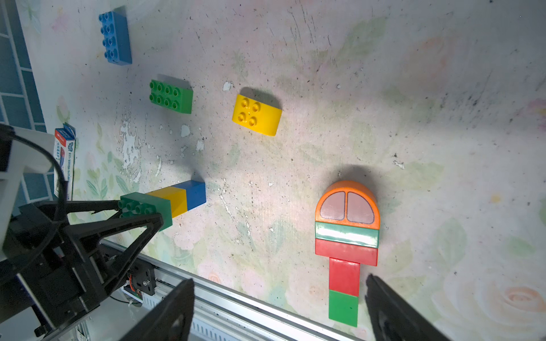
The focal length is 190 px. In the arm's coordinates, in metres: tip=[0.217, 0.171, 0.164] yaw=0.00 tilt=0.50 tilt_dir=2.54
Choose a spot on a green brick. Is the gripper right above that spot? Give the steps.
Green brick: pixel (171, 97)
Spot straight below the gripper: (322, 207)
Offset right in the image ≈ -0.225 m
Offset up in the image ≈ 0.119 m
Image right, in the arm's axes = (cos(yaw), sin(yaw)) = (cos(0.00), sin(0.00)) = (1.000, 0.000)
Image up, in the arm's axes = (-sin(yaw), cos(yaw)) = (0.000, 1.000)
Move = offset right × image right + offset up × image up = -0.225 × (1.000, 0.000) + 0.119 × (0.000, 1.000) = (-0.225, 0.119) m
New position = tip + move = (0.217, 0.171) + (-0.225, 0.119) = (-0.008, 0.290) m
Length of the move = √((-0.225)² + 0.119²) = 0.255 m
Lined up (within 0.02 m)? 0.255 ≥ 0.02, so no
